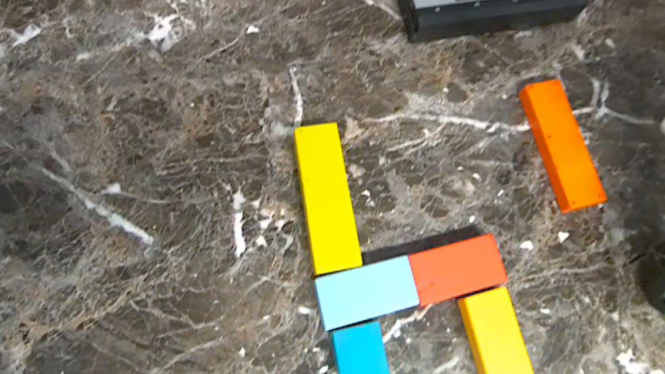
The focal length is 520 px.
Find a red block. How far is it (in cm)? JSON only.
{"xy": [457, 269], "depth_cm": 32.7}
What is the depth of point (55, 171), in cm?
33.1
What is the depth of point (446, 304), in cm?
33.4
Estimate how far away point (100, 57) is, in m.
0.362
